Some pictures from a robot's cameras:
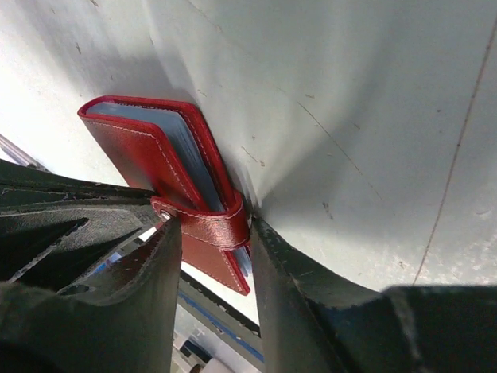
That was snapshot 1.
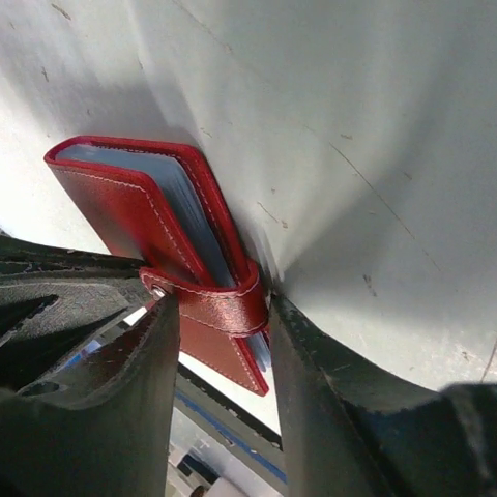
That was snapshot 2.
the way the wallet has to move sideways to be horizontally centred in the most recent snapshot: right.
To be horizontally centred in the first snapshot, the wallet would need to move right.
